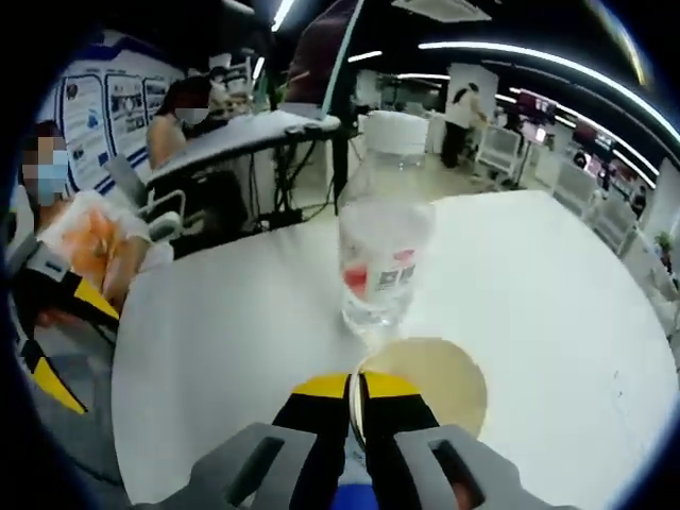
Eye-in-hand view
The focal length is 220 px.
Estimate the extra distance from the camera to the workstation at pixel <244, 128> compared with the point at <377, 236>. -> 18.0 centimetres
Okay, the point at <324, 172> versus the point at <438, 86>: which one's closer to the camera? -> the point at <324, 172>
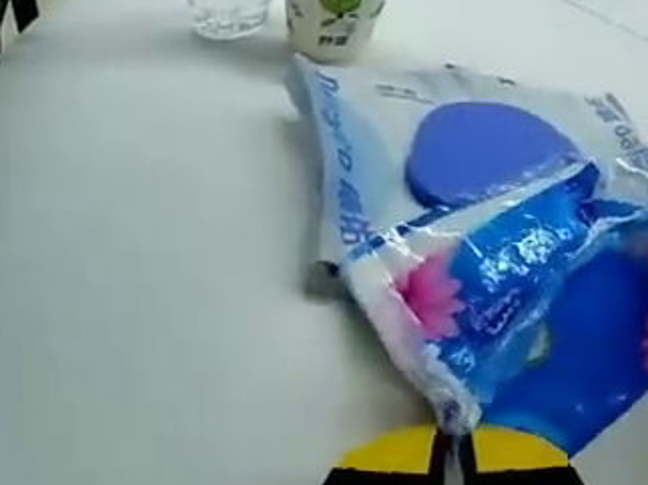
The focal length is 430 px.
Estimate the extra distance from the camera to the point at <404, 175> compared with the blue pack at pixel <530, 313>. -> 5.6 centimetres
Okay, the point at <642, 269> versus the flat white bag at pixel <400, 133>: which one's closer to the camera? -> the point at <642, 269>
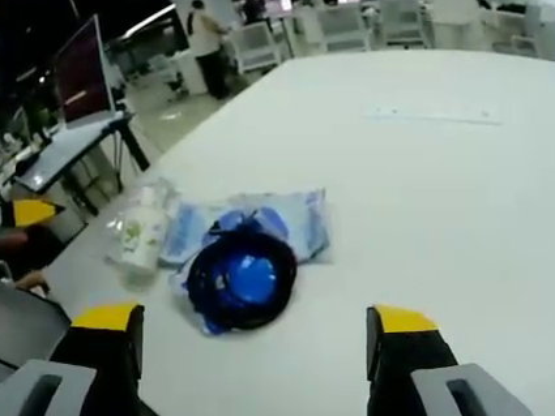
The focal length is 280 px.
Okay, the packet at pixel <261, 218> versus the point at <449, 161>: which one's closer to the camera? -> the packet at pixel <261, 218>
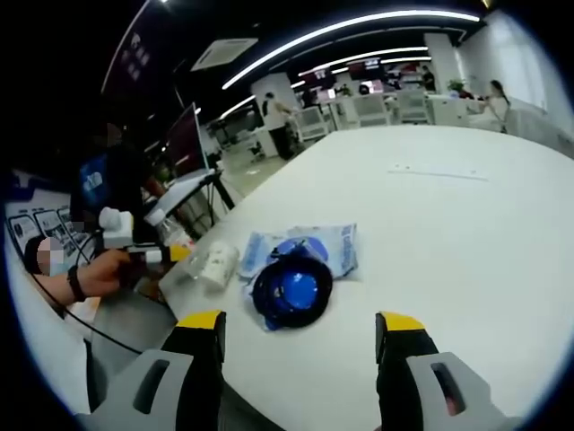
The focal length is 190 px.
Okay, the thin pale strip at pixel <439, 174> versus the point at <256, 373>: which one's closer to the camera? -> the point at <256, 373>
